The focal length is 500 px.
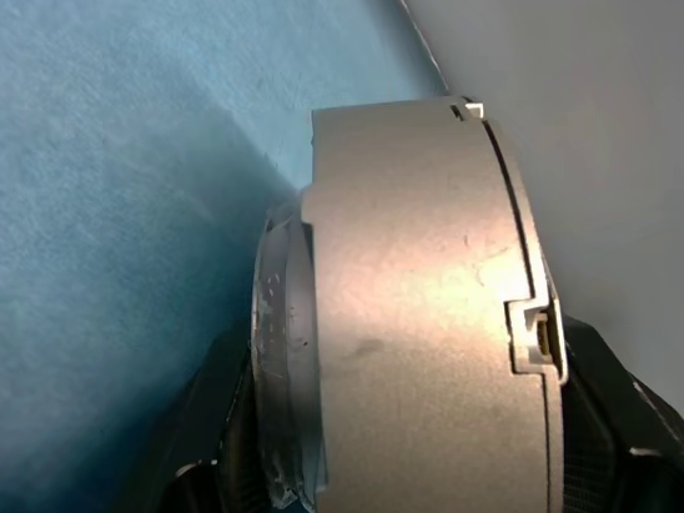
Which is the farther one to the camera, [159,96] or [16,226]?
[159,96]

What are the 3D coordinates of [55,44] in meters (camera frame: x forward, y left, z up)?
(0.094, 0.055, 0.041)

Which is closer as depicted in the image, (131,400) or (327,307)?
(327,307)

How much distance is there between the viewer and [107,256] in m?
0.09

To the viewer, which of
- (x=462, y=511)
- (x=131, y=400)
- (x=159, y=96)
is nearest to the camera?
(x=462, y=511)

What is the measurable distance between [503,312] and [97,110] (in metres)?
0.09

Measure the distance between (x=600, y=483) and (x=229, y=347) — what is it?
2.37 inches

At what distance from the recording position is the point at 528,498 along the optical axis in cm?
6.4

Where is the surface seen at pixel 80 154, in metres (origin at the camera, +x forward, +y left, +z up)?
(0.093, 0.050, 0.019)

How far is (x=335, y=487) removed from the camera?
0.211ft

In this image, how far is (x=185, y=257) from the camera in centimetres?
10.8

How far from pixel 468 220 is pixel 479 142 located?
0.051 ft

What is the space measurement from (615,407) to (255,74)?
136mm

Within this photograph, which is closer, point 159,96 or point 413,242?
point 413,242

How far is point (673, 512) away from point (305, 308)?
5.4cm

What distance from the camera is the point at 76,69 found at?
0.318 feet

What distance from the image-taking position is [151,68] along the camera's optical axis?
11.5 cm

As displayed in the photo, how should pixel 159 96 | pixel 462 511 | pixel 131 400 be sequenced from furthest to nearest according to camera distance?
pixel 159 96
pixel 131 400
pixel 462 511

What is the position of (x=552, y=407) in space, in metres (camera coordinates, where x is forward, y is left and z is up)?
(0.064, -0.027, -0.020)

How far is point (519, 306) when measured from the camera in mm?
65

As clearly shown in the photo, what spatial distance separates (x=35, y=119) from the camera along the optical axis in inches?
3.42

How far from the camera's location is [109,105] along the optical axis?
0.334 feet
